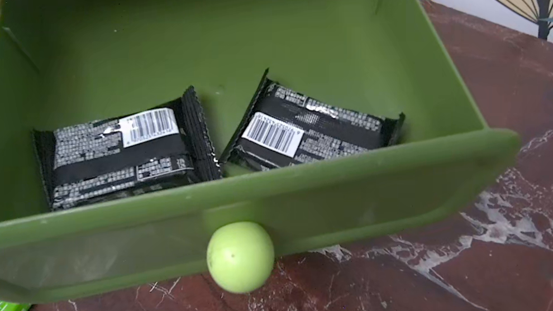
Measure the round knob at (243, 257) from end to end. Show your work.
Physical size ≈ 2.3 cm
Edge pixels: (206, 257), (275, 257)
Size in pixels = 275 - 206 = 69 px
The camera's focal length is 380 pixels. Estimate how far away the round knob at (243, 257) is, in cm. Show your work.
Distance from the camera = focal length * physical size / size in pixels = 380 * 2.3 / 69 = 12.7 cm
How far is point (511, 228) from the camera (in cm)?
31.3
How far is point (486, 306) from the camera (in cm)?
27.8
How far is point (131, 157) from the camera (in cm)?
17.6
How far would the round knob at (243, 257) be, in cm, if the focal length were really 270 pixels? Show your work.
Distance from the camera = focal length * physical size / size in pixels = 270 * 2.3 / 69 = 9.0 cm
